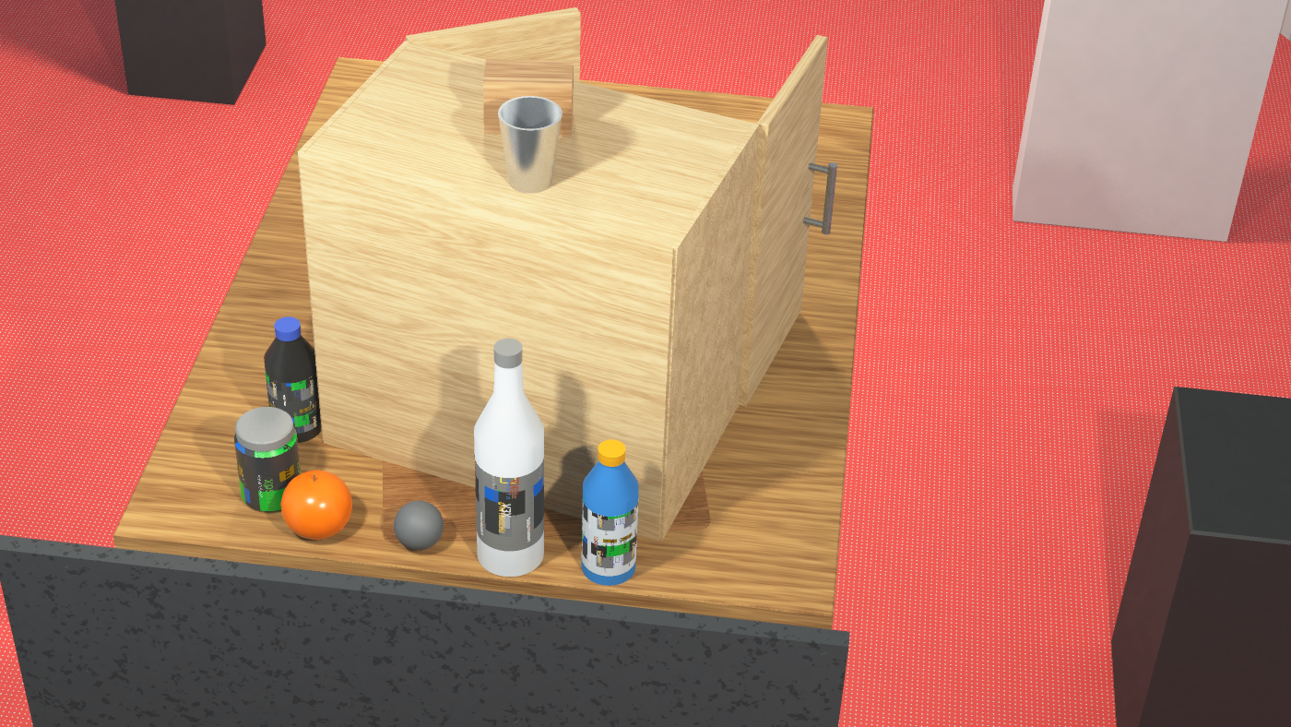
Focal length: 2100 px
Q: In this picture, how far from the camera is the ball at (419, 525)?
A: About 2.36 m
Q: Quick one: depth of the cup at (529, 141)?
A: About 2.18 m
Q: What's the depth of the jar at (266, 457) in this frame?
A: About 2.38 m
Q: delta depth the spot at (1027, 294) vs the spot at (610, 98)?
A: About 1.80 m
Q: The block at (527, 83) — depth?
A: About 2.28 m
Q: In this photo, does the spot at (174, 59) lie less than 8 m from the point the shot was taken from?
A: Yes
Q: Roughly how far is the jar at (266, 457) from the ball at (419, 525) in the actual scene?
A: About 0.19 m
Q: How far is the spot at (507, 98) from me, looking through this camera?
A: About 2.29 m
